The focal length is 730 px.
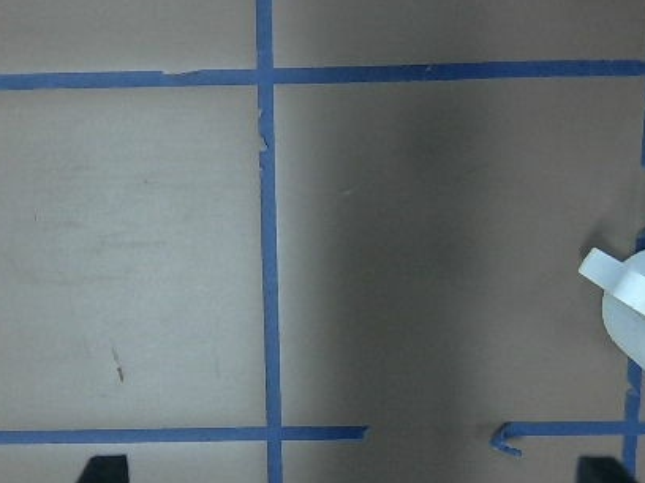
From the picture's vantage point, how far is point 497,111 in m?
0.460

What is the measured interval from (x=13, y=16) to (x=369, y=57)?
22.3 cm

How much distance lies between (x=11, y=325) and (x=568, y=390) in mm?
373

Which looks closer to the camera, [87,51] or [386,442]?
[87,51]

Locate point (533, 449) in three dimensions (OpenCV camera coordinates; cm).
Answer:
(14.2, 14.0, 50.7)

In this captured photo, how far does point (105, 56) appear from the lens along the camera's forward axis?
447mm

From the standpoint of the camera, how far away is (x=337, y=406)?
49.7 cm

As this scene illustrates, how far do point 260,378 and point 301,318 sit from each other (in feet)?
0.164

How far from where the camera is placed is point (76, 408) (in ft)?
1.618

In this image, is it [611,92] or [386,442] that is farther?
[386,442]

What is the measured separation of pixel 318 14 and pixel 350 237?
0.465 ft

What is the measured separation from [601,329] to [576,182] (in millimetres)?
100

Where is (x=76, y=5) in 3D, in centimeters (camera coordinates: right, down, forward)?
(-15.2, -14.6, 44.1)

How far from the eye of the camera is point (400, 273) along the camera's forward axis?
1.575ft

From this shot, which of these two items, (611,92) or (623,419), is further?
(623,419)

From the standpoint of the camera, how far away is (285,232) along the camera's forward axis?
1.551ft

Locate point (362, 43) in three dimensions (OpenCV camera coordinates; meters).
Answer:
(0.025, -0.123, 0.450)

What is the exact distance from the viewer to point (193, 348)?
0.487 m

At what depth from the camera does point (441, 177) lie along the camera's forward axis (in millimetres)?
468

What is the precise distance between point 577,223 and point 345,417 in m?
0.199

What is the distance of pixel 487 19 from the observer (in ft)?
1.473
